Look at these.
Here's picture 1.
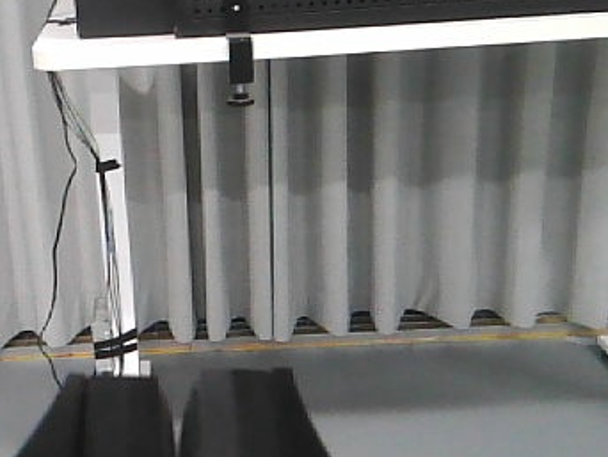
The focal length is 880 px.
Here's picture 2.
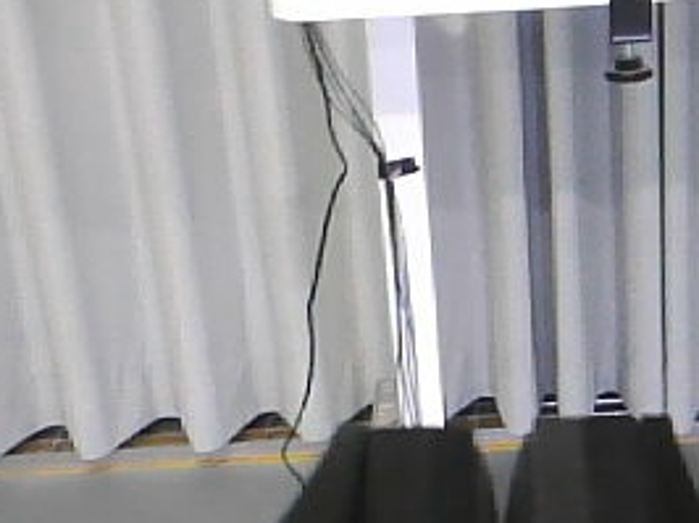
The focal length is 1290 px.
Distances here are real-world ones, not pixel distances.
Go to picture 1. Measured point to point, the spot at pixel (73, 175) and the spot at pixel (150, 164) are 0.17 meters apart.
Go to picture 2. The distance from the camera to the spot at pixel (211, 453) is 1.92 meters.
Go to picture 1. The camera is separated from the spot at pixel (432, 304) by 2.11 meters.
